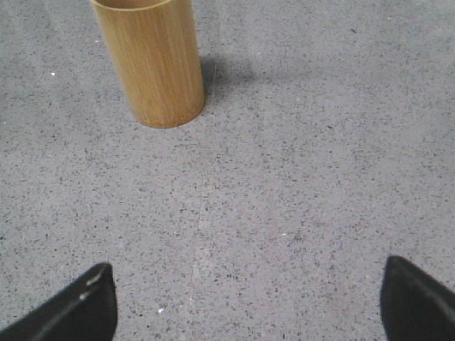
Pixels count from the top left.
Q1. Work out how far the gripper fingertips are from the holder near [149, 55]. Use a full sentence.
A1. The distance from the fingertips to the holder near [149, 55] is 29 centimetres.

